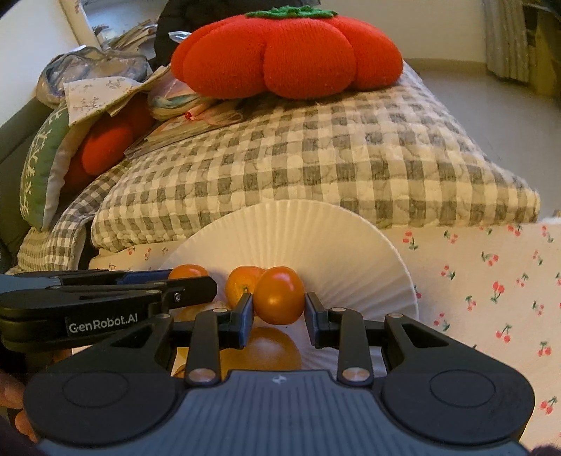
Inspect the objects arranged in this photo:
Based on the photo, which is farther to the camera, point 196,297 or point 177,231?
point 177,231

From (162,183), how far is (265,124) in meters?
0.145

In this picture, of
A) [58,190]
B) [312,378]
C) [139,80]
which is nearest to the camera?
[312,378]

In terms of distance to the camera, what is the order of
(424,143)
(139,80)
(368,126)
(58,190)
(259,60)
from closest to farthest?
(424,143) < (368,126) < (259,60) < (58,190) < (139,80)

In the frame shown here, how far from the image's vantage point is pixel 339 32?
0.237 metres

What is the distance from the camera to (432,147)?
0.195m

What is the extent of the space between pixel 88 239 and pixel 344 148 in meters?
0.421

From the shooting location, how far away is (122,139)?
17.92 inches

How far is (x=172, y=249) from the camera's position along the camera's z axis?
0.292 meters

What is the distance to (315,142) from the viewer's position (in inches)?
9.33

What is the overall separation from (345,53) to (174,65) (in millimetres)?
267

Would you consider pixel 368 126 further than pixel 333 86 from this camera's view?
No

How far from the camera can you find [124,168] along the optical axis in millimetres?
466

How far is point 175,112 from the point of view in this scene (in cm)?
44.8

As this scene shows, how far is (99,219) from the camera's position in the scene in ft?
1.083

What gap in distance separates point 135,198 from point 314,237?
9.75 inches

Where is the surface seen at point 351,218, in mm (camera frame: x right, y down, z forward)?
(52, -14, 182)

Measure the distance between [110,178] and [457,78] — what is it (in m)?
2.035

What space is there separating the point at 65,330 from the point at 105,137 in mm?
515

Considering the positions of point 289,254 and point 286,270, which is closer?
point 286,270

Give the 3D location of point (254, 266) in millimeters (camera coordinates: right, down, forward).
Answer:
(-19, 21, 196)

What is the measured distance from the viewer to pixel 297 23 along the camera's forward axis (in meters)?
0.245

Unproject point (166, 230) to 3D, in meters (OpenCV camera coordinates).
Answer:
(-0.137, -0.010, 0.300)
